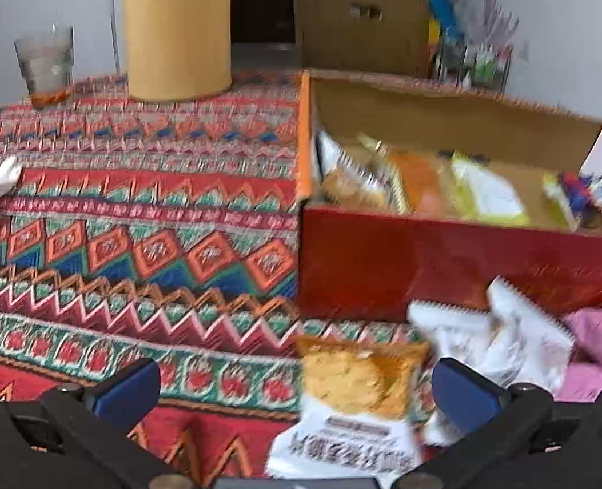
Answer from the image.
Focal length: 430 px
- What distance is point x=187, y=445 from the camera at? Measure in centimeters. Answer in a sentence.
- It's 15.8 cm away.
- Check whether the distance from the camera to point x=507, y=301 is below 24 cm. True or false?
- true
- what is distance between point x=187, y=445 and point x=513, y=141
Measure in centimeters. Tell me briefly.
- About 39.6 cm, straight-line.
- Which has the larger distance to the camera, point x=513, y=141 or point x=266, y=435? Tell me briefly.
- Farther: point x=513, y=141
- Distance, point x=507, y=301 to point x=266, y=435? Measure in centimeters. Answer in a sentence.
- The distance is about 12.9 cm.
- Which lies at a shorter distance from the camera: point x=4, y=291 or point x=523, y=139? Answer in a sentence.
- Point x=4, y=291 is nearer the lens.
